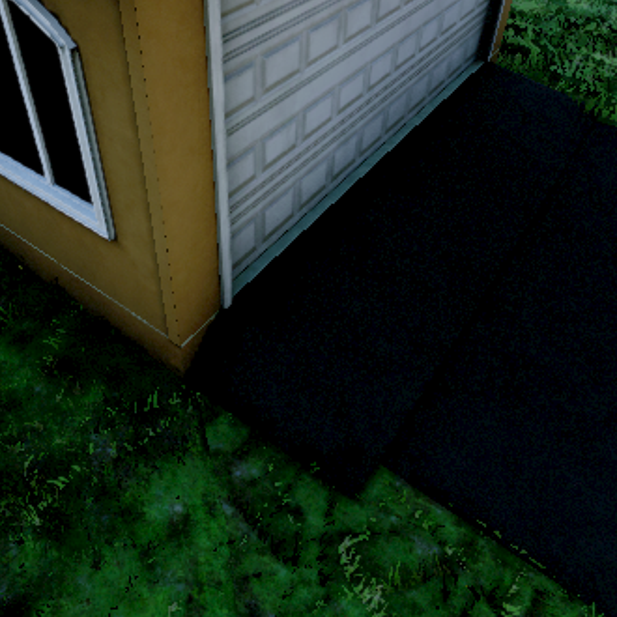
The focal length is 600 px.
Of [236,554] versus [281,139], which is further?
[281,139]

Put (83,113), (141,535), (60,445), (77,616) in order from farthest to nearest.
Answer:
1. (60,445)
2. (141,535)
3. (77,616)
4. (83,113)

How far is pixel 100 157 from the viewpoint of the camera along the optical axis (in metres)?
3.27

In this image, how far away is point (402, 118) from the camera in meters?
5.99

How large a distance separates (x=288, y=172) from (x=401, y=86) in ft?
6.16

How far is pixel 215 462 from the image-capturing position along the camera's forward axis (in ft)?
13.1

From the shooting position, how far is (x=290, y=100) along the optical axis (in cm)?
397

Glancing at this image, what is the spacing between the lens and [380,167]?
5595mm

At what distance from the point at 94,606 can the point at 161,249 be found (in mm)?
1917

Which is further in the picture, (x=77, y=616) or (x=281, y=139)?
(x=281, y=139)

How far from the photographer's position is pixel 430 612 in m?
3.62

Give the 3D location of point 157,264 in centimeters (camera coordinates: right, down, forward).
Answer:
(-93, -29, 362)

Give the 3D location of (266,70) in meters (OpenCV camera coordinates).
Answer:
(-0.27, -1.52, 3.56)

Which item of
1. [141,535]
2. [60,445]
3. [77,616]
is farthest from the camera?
[60,445]

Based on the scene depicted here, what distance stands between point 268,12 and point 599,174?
4.55 metres

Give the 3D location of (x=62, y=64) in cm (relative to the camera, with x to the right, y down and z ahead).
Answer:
(-128, -127, 285)

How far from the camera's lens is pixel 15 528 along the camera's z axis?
3.68m

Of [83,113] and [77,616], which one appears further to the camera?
[77,616]

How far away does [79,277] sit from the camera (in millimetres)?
4462

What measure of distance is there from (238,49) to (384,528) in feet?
9.66

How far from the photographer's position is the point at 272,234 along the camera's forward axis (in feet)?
15.5

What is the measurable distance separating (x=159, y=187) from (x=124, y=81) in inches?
23.5

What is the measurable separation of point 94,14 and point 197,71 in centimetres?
57
